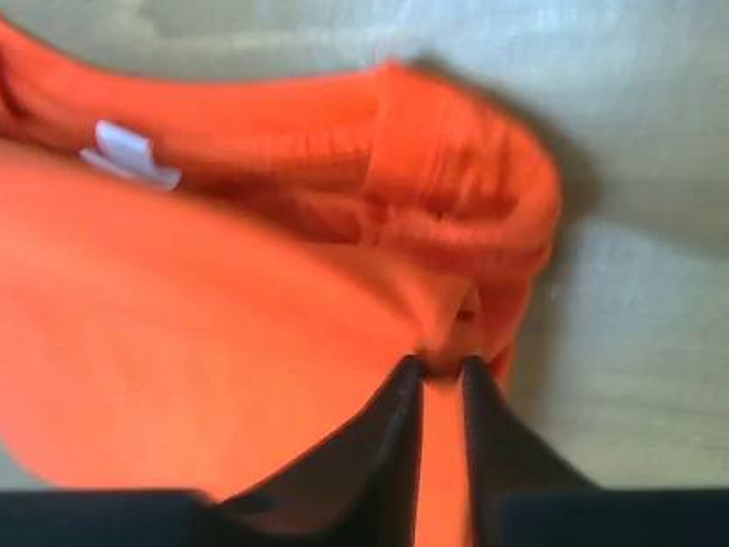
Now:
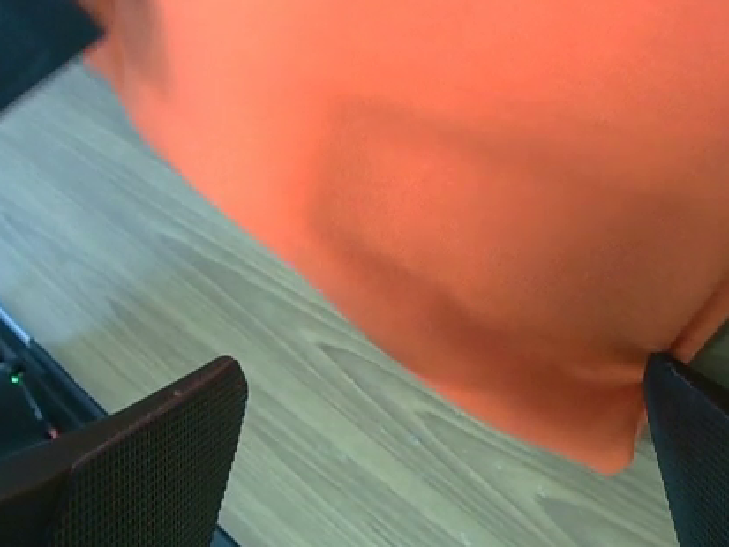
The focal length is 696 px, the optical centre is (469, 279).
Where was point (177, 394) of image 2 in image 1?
on the gripper
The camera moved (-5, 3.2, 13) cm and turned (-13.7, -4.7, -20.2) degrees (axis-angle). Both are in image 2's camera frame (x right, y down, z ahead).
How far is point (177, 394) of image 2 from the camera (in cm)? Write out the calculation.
Match in image 1: it moves with the camera, so can't triangulate
Depth by eye ~ 11.9 cm
